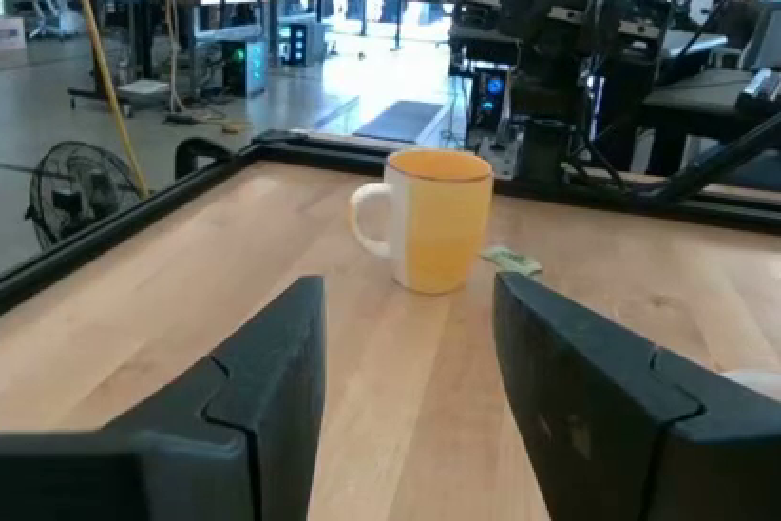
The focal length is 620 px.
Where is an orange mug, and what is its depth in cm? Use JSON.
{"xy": [434, 219], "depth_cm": 47.0}
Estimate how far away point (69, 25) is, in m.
6.392
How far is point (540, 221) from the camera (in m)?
0.666
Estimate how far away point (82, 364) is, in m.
0.388
